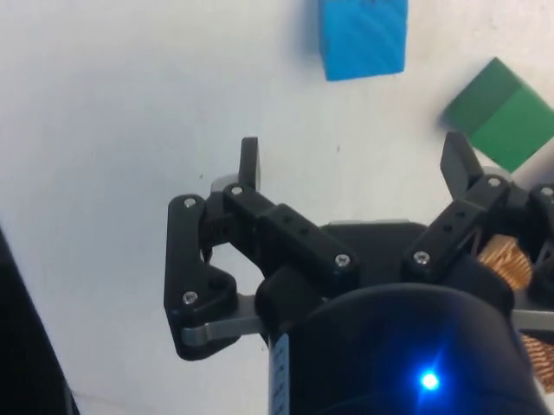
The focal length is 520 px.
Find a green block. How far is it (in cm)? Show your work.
Pixel: (502, 117)
Edges: (467, 85), (535, 151)
Size in the image = √((535 − 467)² + (151 − 85)²) = 95 px
Actual size ≈ 6.8 cm
Distance = focal length × actual size ÷ size in the image = 520 × 6.8 ÷ 95 = 37.2 cm
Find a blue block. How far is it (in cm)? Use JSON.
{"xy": [363, 37], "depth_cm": 31.3}
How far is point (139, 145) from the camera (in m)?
0.417
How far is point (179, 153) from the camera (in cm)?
42.2
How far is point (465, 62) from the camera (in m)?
0.384
